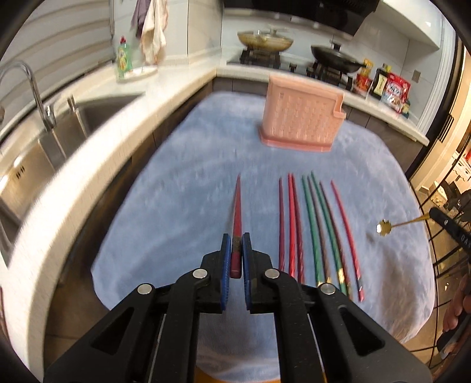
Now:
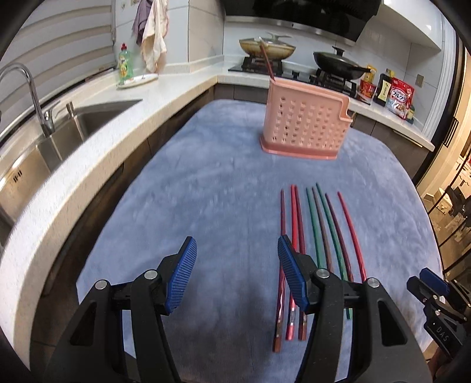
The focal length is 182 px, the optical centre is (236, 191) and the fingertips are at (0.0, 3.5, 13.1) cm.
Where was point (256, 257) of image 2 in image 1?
[259, 238]
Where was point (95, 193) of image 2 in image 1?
[107, 184]
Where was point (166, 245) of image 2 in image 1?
[179, 228]
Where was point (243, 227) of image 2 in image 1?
[246, 211]
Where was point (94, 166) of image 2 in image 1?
[105, 159]
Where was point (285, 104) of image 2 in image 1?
[282, 101]
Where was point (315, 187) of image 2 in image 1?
[310, 176]
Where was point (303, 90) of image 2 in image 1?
[299, 88]
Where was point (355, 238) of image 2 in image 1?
[347, 224]
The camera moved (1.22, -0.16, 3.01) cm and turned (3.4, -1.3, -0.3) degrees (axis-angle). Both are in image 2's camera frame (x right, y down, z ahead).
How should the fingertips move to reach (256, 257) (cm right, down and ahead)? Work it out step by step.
In image 1: (259, 238)
Lens distortion: small
With the camera's turn undone = (259, 238) rotated by (-3.4, 1.3, 0.3) degrees = (263, 250)
Shift in x = 263 - 256 = 7 px, too small to triangulate
Estimated depth: about 21.4 cm
Right of the camera: about 2.5 cm
Down from the camera: about 8.3 cm
Offset = (right, down, depth) - fingertips = (2.5, 8.3, 21.4) - (0.0, 3.5, 13.1) = (2.5, 4.8, 8.3) cm
If I closed now, would that point be between the fingertips? no
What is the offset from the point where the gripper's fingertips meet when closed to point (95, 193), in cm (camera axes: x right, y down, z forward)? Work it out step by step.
In image 1: (107, 184)
Lens distortion: too large to triangulate
Estimated depth: about 23.5 cm
Right of the camera: about -23.4 cm
Down from the camera: about 0.4 cm
Offset = (right, down, depth) - fingertips = (-23.4, 0.4, 23.5) - (0.0, 3.5, 13.1) = (-23.4, -3.1, 10.4) cm
If I closed now, would that point be between the fingertips? no
